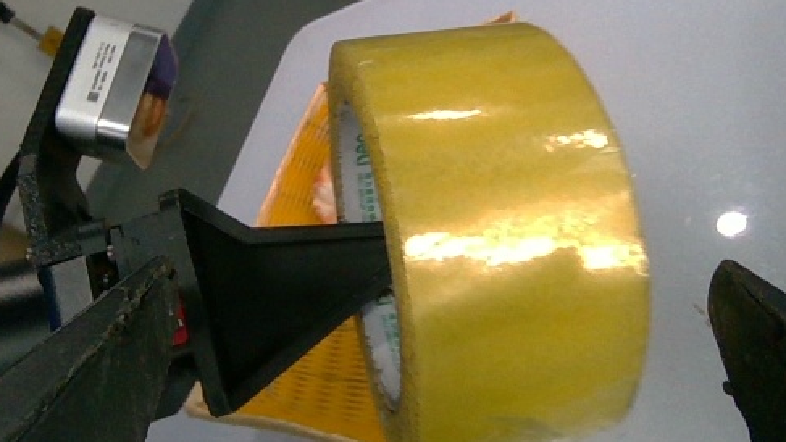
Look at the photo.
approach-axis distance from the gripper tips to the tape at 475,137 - 1.9 centimeters.
